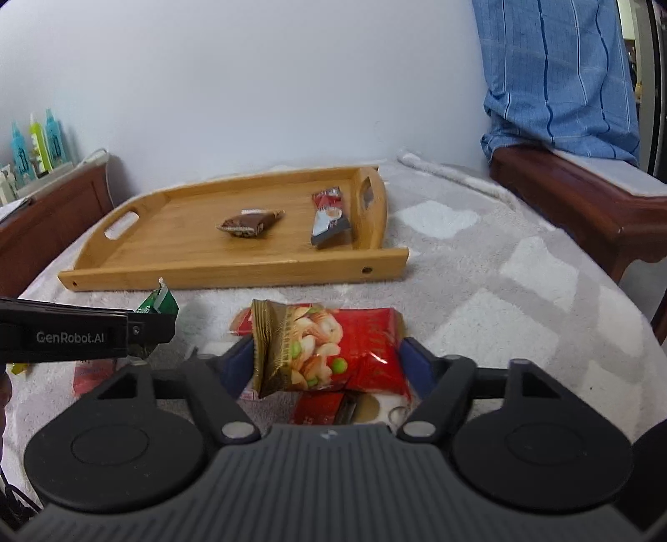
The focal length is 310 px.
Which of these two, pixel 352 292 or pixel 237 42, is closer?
pixel 352 292

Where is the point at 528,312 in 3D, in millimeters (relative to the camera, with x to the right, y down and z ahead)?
(156, 37, 207)

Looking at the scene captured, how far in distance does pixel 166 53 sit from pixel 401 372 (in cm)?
79.8

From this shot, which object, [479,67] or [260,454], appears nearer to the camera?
[260,454]

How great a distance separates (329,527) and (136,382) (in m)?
0.067

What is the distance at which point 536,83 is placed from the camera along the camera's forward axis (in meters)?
0.471

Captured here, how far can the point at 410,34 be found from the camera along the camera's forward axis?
51.7 cm

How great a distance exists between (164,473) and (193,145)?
0.771m

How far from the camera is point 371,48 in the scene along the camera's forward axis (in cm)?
54.4

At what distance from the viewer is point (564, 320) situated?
0.195 meters

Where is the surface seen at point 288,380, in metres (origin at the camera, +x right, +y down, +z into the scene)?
(-0.019, 0.053, 0.136)

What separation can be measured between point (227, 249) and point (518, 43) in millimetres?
677

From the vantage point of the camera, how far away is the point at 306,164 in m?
0.698

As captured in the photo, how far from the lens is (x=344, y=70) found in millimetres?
574

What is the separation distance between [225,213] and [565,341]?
392 millimetres

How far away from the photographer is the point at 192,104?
61.2 cm

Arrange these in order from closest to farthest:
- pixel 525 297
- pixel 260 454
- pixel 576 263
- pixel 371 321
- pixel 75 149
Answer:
1. pixel 260 454
2. pixel 371 321
3. pixel 525 297
4. pixel 576 263
5. pixel 75 149

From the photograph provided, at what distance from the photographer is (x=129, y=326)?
0.117m

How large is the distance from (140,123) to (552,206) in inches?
35.77

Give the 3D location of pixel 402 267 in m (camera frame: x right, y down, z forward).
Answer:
(0.056, 0.002, 0.234)

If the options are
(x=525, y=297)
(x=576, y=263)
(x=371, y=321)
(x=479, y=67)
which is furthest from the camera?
(x=479, y=67)

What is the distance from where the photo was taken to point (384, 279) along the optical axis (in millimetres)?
246
